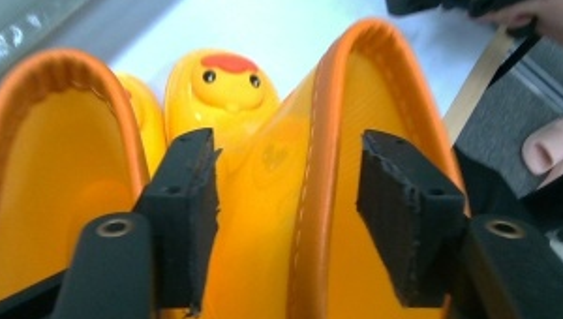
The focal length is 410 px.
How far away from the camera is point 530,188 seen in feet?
4.494

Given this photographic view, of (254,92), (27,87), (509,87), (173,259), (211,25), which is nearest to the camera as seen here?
(173,259)

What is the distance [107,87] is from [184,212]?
0.155ft

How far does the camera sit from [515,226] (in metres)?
0.076

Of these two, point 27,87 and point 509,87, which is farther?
point 509,87

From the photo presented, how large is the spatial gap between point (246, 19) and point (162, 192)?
0.902 feet

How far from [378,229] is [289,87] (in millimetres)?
236

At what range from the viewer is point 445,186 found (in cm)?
8.2

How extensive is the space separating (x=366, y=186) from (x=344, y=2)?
29.3 cm

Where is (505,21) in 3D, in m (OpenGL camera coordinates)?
(0.199, 0.122, -0.372)

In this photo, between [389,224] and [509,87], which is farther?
[509,87]

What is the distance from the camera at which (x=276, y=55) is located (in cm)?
32.7

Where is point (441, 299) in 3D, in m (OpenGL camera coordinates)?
(0.033, -0.029, -0.085)

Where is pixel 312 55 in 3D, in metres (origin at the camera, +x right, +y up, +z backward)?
(0.025, 0.085, -0.336)

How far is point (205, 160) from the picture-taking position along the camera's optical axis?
0.096 m

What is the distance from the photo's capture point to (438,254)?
8.1 centimetres

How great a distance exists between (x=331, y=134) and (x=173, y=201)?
0.045 m

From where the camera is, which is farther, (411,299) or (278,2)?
(278,2)

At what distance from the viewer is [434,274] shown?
8.3 centimetres

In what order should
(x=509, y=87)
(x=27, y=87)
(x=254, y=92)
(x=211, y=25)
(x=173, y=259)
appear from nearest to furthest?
(x=173, y=259)
(x=27, y=87)
(x=254, y=92)
(x=211, y=25)
(x=509, y=87)

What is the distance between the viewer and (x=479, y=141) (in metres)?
1.349

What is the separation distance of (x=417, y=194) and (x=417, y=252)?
0.46 inches

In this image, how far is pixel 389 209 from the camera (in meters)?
0.092
